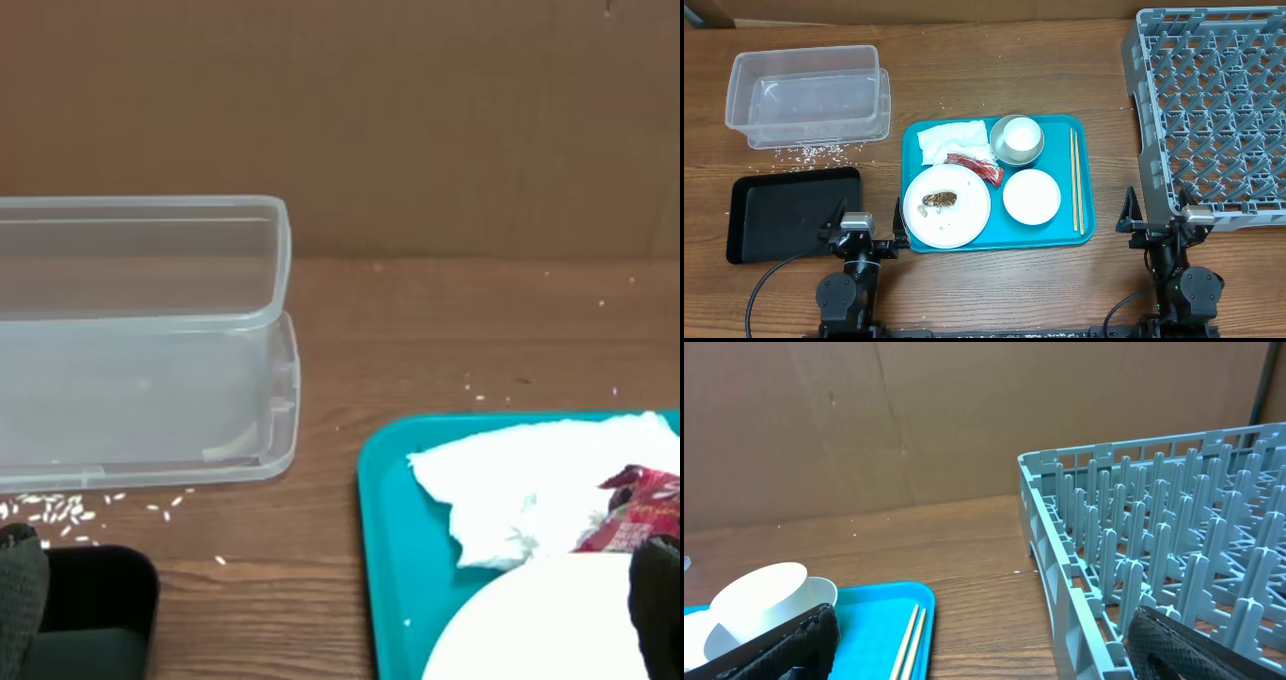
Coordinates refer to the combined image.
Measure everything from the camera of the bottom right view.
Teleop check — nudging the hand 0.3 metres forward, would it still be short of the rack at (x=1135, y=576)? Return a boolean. False
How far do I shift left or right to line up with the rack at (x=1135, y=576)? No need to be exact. I'd say 12 centimetres to the right.
